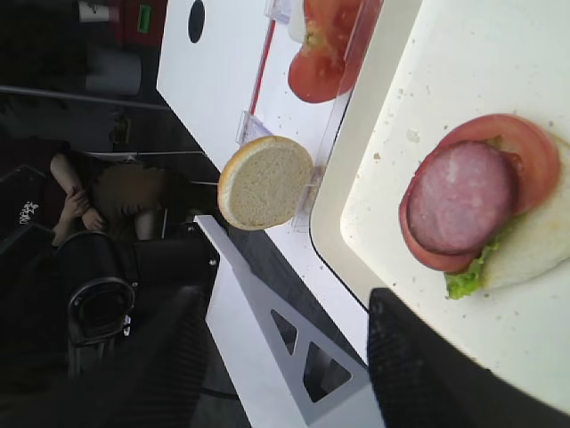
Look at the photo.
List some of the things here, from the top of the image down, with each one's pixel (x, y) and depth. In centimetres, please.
tomato slice: [336, 20]; 30.1 cm
white cutting board: [461, 61]; 26.0 cm
red tomato: [328, 63]; 31.4 cm
tomato slice: [313, 78]; 31.4 cm
white cutting board: [208, 83]; 58.6 cm
clear plastic container: [251, 128]; 47.4 cm
tomato slice: [533, 154]; 19.9 cm
bread bun: [263, 184]; 35.1 cm
salami slice: [466, 191]; 21.5 cm
bread bun: [538, 241]; 20.9 cm
tomato slice: [439, 262]; 23.2 cm
green lettuce leaf: [459, 285]; 23.6 cm

